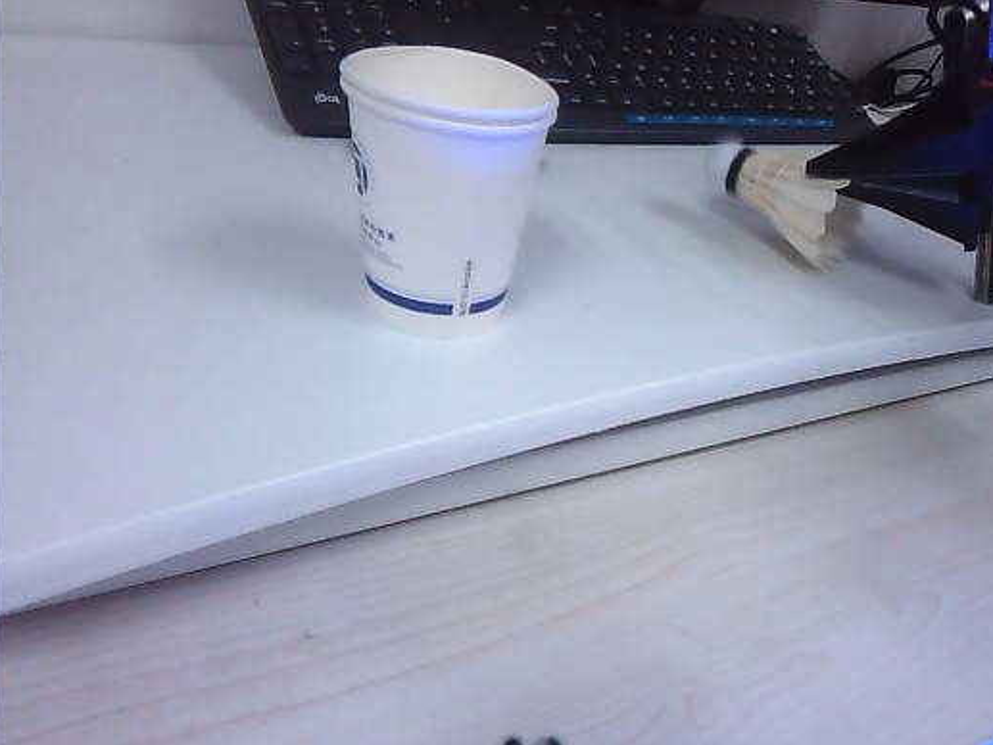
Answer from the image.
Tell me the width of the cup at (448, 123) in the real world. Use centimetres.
approx. 6.0 cm
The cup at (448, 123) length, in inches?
approx. 4.1 in
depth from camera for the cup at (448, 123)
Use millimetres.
approx. 278 mm
